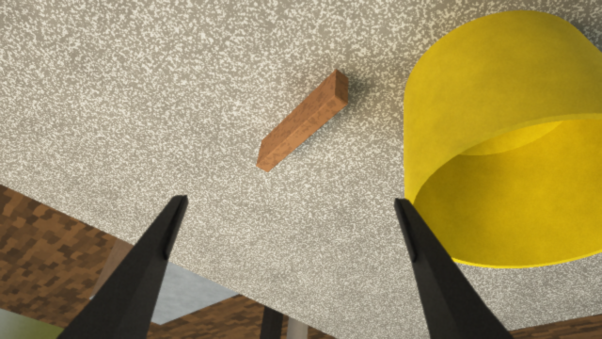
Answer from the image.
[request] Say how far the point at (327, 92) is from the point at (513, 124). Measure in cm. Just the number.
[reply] 12.8
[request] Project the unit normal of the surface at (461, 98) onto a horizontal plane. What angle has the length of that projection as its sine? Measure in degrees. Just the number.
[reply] 86
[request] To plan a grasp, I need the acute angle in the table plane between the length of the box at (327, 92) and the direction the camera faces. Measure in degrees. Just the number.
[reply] 33
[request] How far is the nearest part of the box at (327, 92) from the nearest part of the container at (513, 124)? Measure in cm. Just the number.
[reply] 3.9
